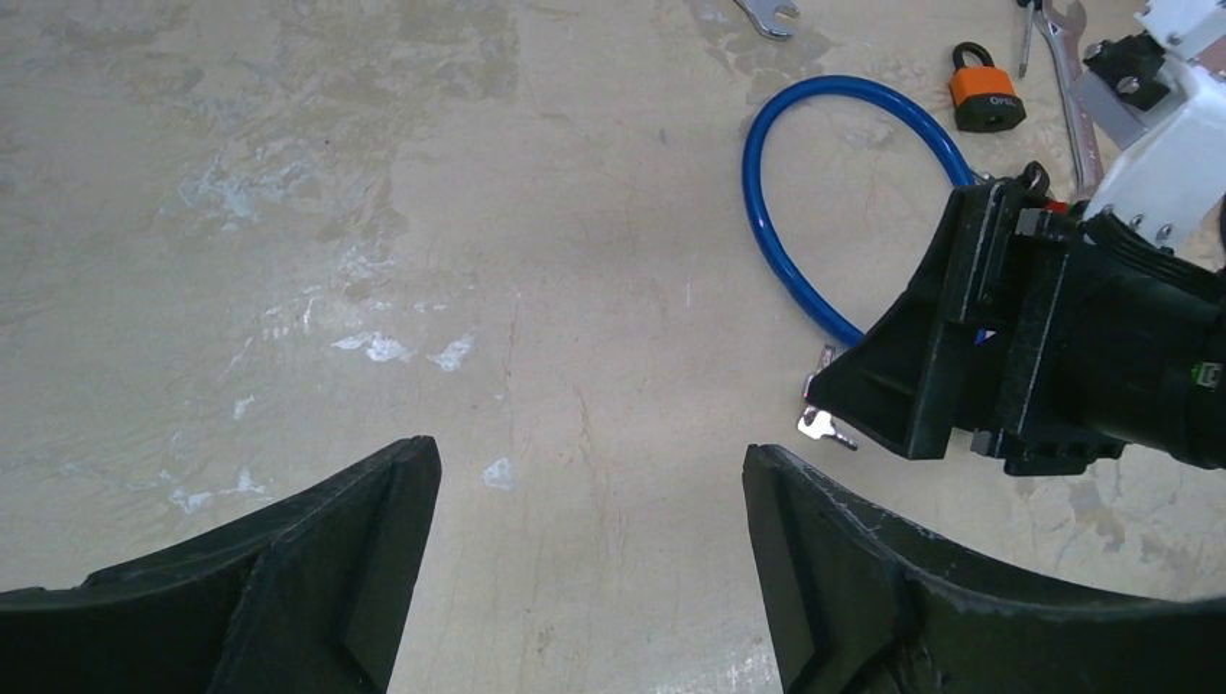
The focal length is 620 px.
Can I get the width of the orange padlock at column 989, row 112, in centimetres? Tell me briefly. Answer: Width-wise, the orange padlock at column 989, row 112 comes in at 4.3 cm.
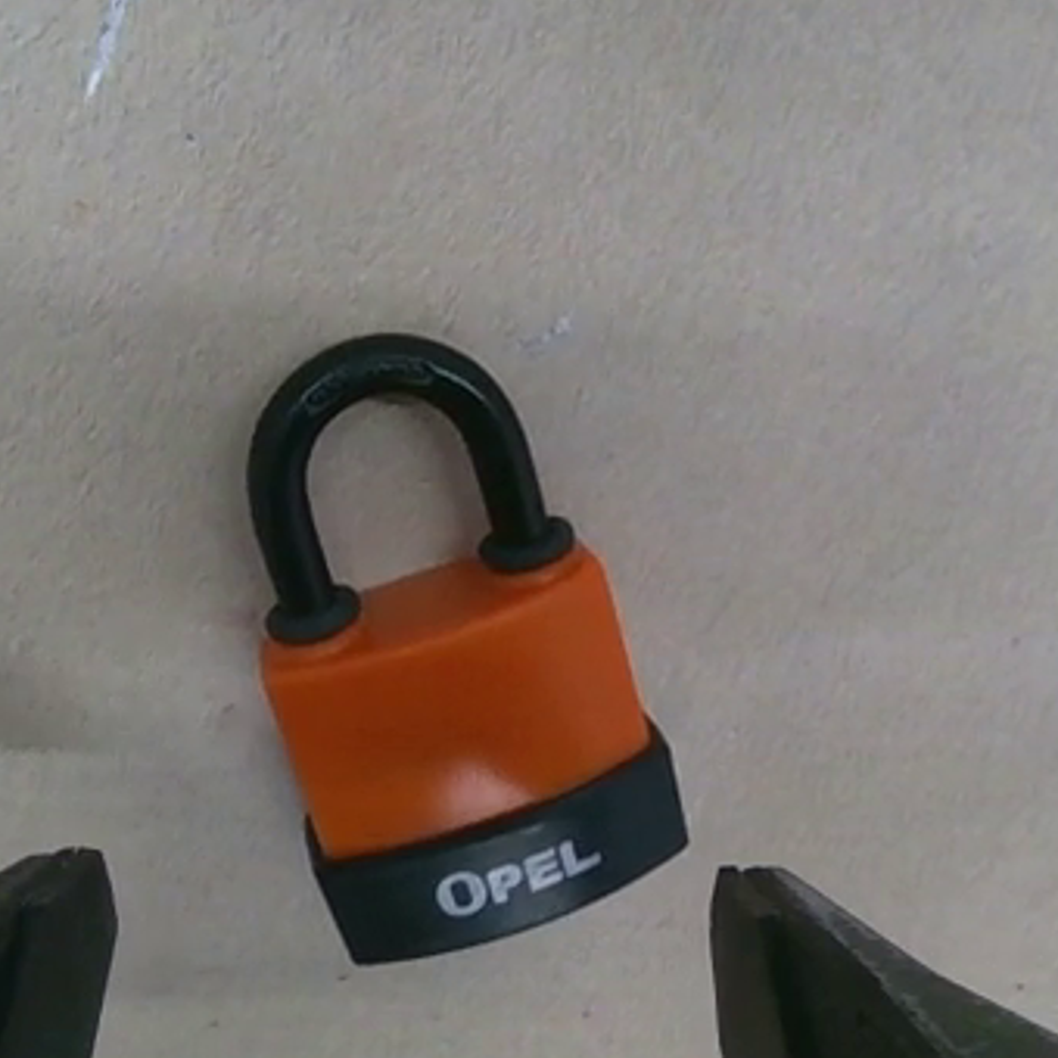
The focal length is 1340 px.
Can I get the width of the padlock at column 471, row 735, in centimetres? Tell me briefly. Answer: Width-wise, the padlock at column 471, row 735 comes in at 4.0 cm.
